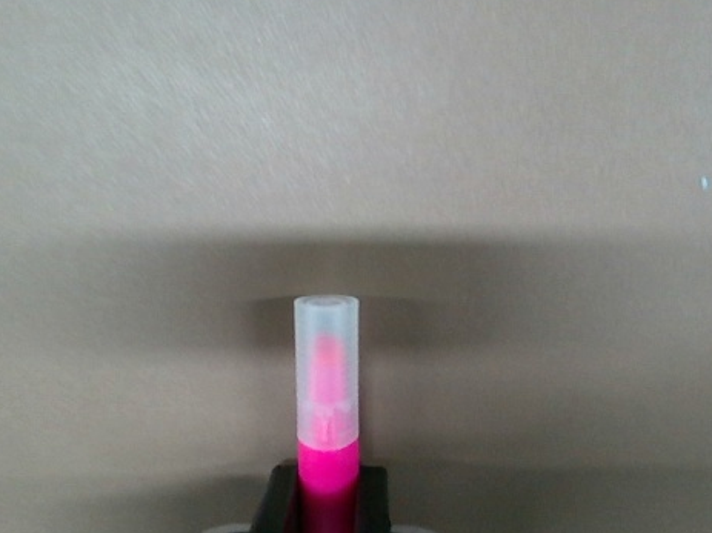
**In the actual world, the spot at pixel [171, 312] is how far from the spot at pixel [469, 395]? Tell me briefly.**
approx 8.2 cm

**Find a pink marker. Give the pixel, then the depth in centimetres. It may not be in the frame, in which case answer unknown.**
[326, 433], 14.0 cm

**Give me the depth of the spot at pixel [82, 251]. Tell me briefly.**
I'd say 15.1 cm.

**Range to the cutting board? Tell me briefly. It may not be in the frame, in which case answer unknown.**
unknown

